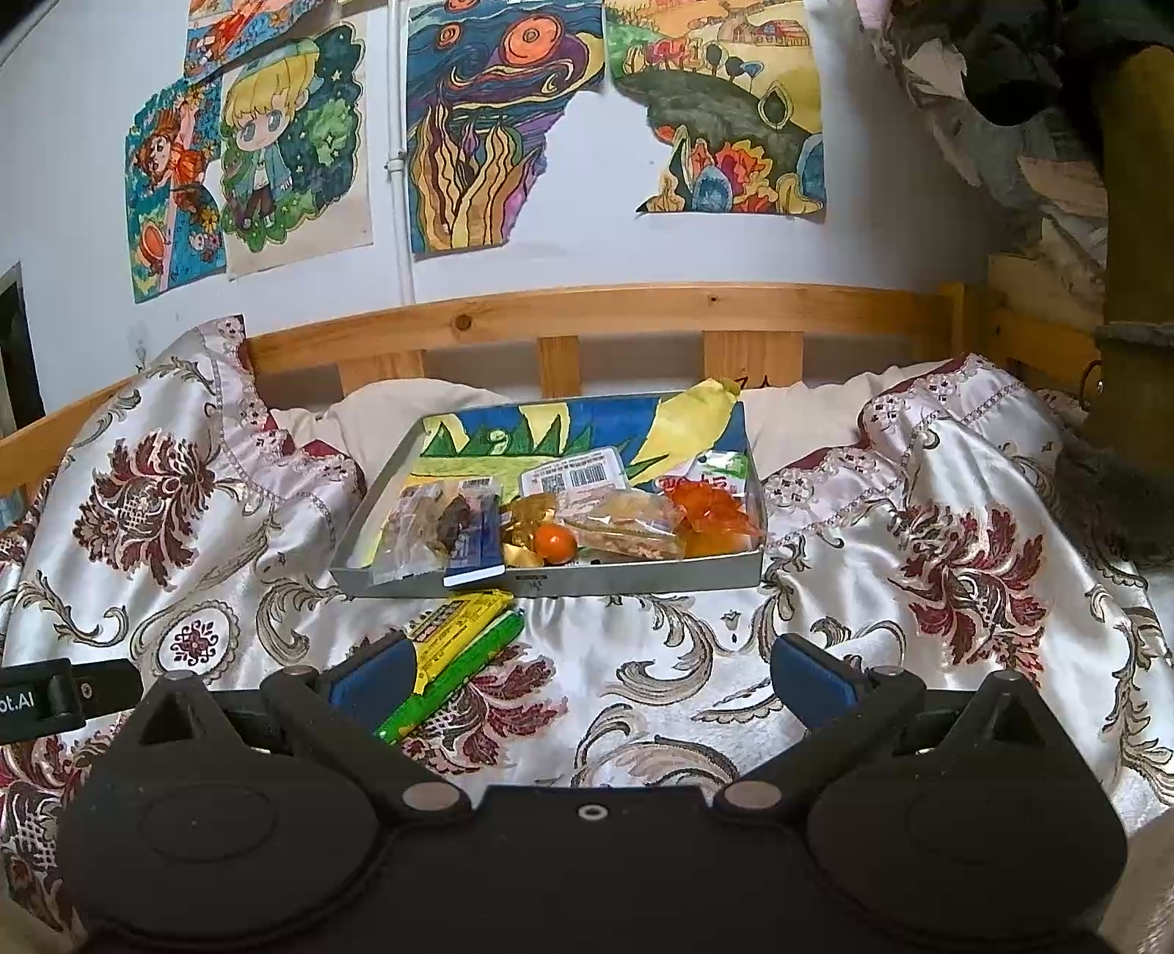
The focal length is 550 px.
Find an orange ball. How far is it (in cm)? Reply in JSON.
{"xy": [556, 544], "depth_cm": 41.5}
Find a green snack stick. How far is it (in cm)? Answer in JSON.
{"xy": [425, 707], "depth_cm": 31.6}
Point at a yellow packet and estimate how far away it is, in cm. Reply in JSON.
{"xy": [450, 627], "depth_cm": 35.8}
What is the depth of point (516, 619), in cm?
38.1
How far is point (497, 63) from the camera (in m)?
0.515
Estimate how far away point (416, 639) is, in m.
0.356
